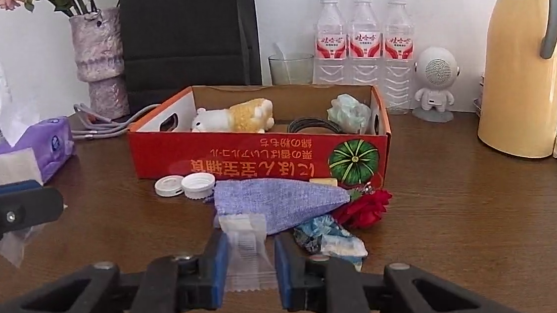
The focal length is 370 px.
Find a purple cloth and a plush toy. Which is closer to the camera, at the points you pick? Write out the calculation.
Purple cloth: pixel (287, 202), depth ≈ 35.0 cm
Plush toy: pixel (251, 115), depth ≈ 53.8 cm
Comparison: 35.0 < 53.8
Closer: purple cloth
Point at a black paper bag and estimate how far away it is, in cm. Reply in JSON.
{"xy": [188, 12], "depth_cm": 61.1}
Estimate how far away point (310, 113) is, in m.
0.62
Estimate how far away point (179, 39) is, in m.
0.64
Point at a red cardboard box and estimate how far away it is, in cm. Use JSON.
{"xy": [163, 144], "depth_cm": 44.8}
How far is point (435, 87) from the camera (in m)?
0.60
